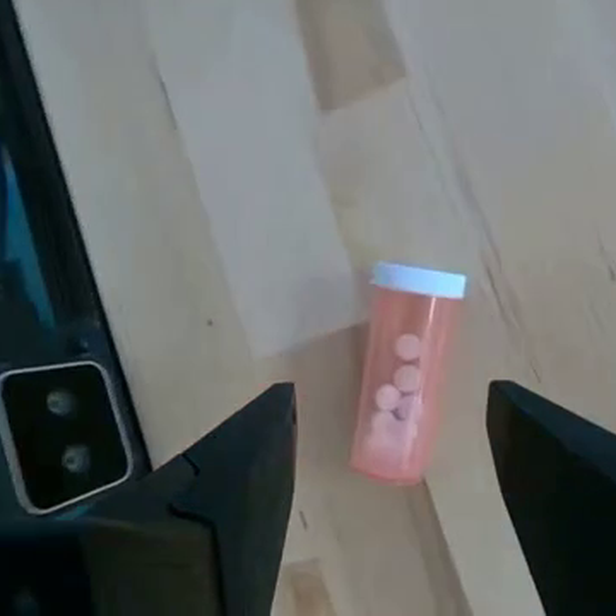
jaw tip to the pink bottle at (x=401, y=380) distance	2.7 in
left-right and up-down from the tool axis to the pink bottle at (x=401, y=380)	0.2 in to the right, 1.1 in down
